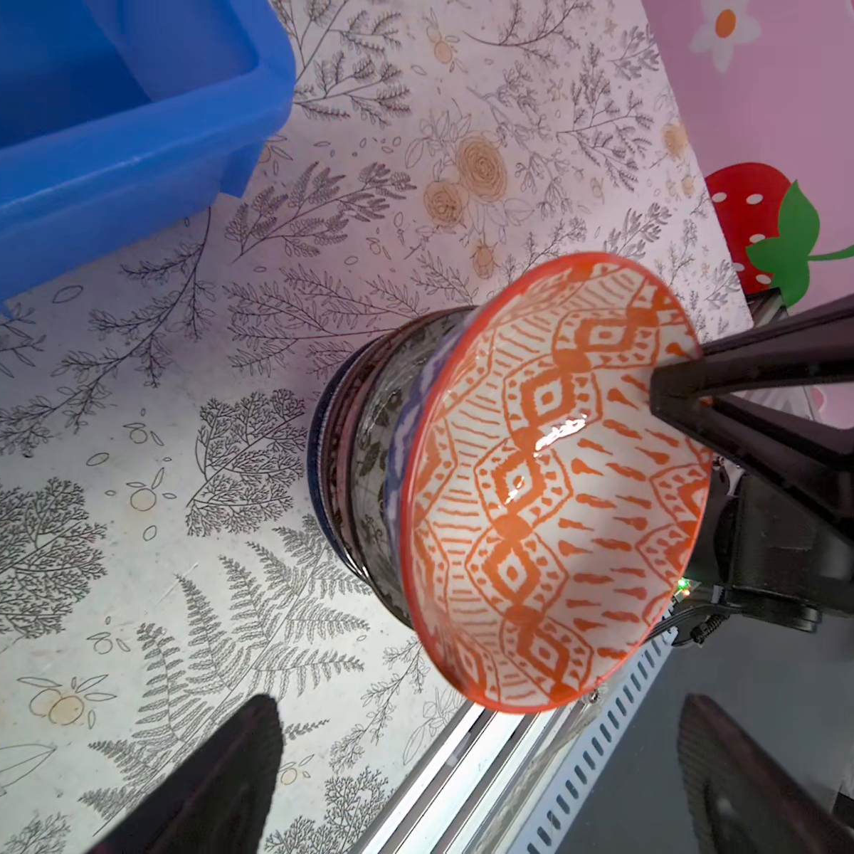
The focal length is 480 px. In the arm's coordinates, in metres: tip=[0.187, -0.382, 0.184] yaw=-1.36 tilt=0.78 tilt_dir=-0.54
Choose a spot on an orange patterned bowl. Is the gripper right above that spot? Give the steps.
Orange patterned bowl: pixel (552, 496)
Where the gripper would land: (282, 581)
Error right in the picture ≈ 0.071 m
Error up in the picture ≈ 0.040 m
Picture right, in the arm's axes = (cos(yaw), sin(yaw)) = (cos(-1.36), sin(-1.36)) = (0.209, -0.978)
Picture up, in the arm's axes = (-sin(yaw), cos(yaw)) = (0.978, 0.209)
Move = error right · picture right + error up · picture up = 0.071 · (0.209, -0.978) + 0.040 · (0.978, 0.209) = (0.054, -0.061) m
Goal = tip + move = (0.187, -0.382) + (0.054, -0.061) = (0.241, -0.443) m
Distance to move = √(0.054² + (-0.061)²) = 0.081 m
Lined up (within 0.02 m)? 0.081 ≥ 0.02, so no
